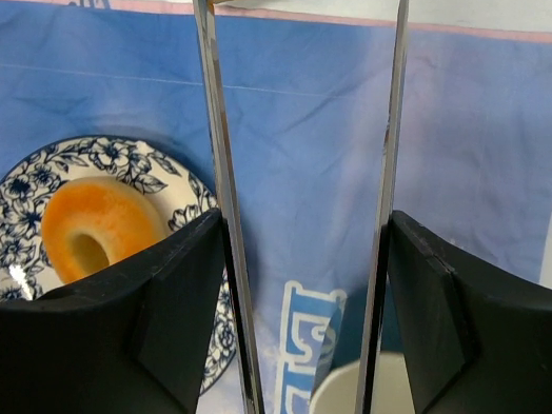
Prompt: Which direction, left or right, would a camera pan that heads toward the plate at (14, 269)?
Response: Left

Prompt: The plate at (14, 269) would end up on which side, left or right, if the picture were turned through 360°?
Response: Left

